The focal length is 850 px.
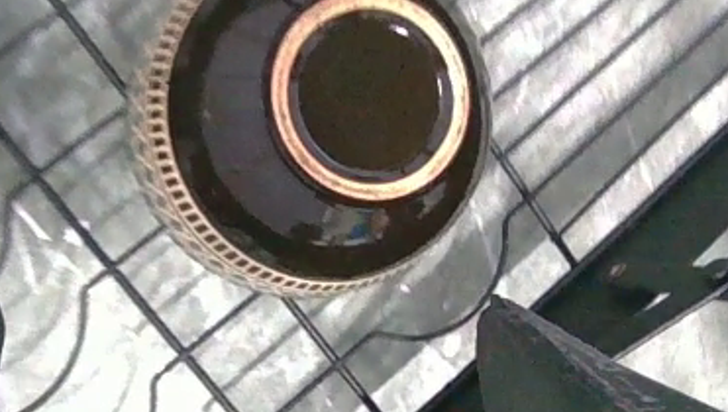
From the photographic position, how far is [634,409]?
0.314ft

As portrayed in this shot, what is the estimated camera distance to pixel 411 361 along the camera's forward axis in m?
0.315

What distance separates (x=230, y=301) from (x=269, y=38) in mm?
108

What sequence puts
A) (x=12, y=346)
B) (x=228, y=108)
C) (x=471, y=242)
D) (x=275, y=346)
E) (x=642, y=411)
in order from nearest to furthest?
(x=642, y=411) → (x=228, y=108) → (x=12, y=346) → (x=275, y=346) → (x=471, y=242)

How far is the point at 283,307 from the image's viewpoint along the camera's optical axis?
0.297 meters

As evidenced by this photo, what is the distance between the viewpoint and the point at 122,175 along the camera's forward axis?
0.276m

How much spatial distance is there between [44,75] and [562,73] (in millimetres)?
194

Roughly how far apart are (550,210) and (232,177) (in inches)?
6.19

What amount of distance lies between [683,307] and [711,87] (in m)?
0.154

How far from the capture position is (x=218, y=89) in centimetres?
21.7

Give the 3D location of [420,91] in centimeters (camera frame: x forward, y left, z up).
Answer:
(22.2, -1.4, 3.0)

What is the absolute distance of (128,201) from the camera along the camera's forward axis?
0.908 ft

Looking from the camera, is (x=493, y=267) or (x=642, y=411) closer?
(x=642, y=411)

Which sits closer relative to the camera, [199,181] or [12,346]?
[199,181]

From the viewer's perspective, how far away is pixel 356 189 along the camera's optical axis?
217 mm

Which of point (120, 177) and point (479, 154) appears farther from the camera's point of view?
point (120, 177)

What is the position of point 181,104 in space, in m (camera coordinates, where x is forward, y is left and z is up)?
(0.222, 0.049, 0.027)

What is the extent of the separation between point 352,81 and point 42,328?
0.134 meters

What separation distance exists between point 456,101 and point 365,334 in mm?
113

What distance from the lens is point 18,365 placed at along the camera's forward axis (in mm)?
263

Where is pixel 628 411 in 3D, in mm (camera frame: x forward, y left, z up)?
(95, -28, -22)

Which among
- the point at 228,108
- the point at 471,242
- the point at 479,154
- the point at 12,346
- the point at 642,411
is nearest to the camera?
the point at 642,411

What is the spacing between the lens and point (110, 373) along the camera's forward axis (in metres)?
0.274
